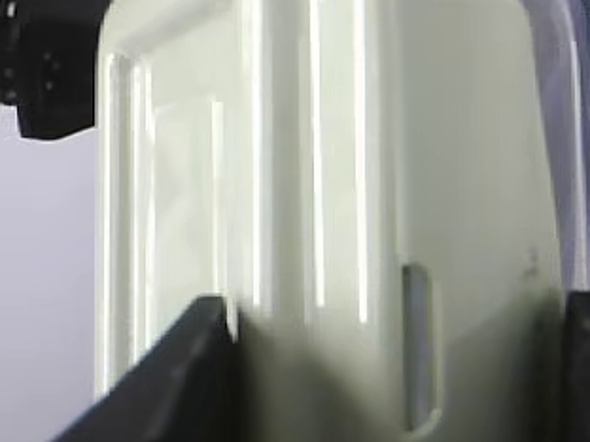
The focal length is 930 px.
Q1. Less than 3 inches from the camera: is that where pixel (509, 373) is? (Y/N)
A1. N

Q2. Estimate the distance between the camera and pixel (362, 67). Report lengths in inches.
A2. ~3.7 inches

Q3. distance from camera to pixel (203, 323)? Report lengths in inches.
A3. ~4.3 inches

Q4. Taking pixel (515, 178) as the reference, how far behind it is pixel (50, 244) in depth? Report lengths in inches.
A4. ~33.1 inches

Q5. Can you tell how far pixel (260, 267) is from the camera? Report lengths in inches.
A5. ~4.1 inches

Q6. Quick one: depth of pixel (415, 233)? Report lengths in inches.
A6. ~3.7 inches

